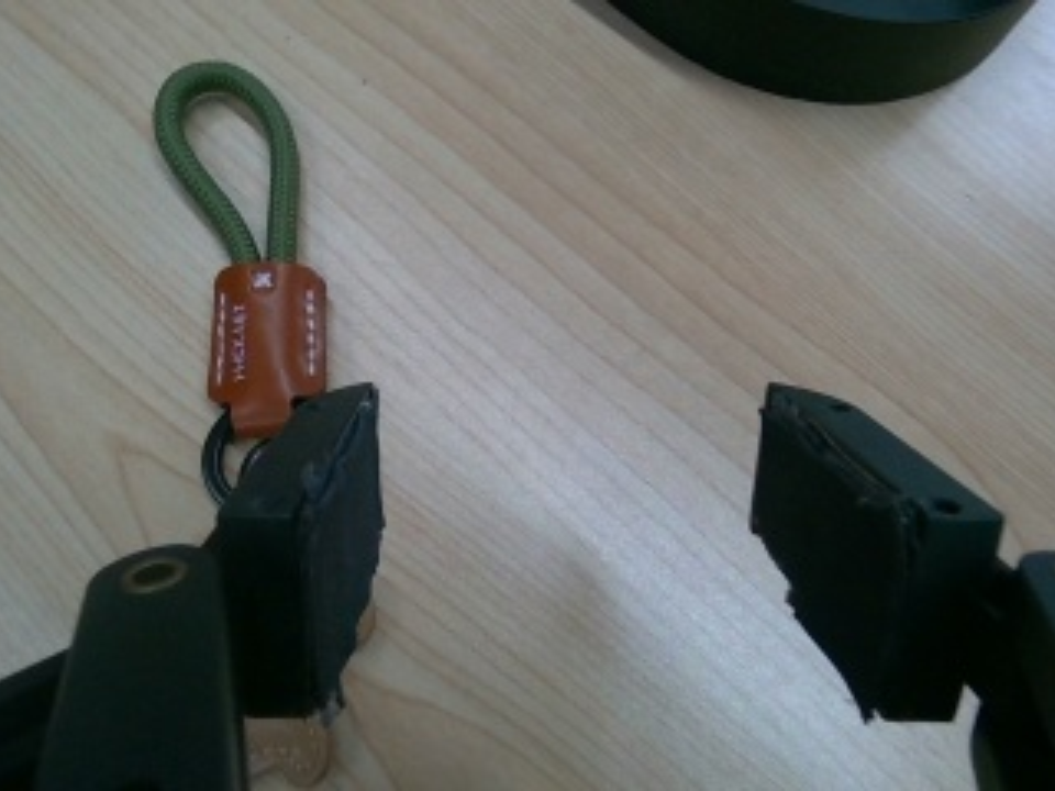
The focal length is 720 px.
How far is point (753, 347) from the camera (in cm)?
17.9
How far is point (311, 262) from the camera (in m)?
0.178
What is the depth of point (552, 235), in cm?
18.6
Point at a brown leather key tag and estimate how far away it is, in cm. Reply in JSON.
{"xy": [268, 370], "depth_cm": 15.5}
